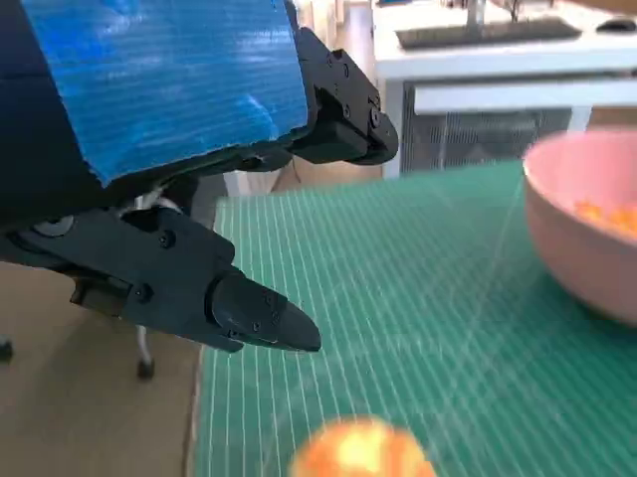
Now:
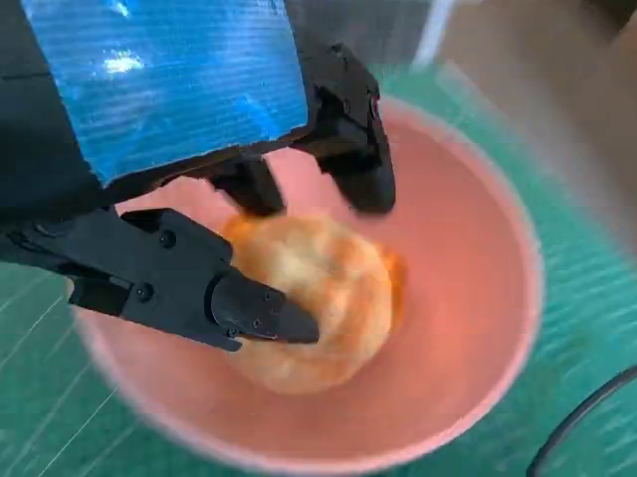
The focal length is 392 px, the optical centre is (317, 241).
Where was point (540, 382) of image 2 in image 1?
out of view
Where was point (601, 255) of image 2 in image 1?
out of view
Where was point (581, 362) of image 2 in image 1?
out of view
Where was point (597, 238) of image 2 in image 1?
out of view
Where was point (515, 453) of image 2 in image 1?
out of view
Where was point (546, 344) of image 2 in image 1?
out of view
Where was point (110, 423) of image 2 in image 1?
[491, 342]
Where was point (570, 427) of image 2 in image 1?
out of view
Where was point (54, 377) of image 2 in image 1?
[434, 315]
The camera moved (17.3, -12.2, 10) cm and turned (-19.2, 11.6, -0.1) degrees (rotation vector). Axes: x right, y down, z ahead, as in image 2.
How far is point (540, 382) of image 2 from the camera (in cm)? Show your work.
Same point in image 1: out of view, so can't triangulate
Depth by eye ≈ 23.6 cm
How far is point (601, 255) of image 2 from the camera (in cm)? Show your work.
Same point in image 1: out of view, so can't triangulate
Depth by eye ≈ 30.2 cm
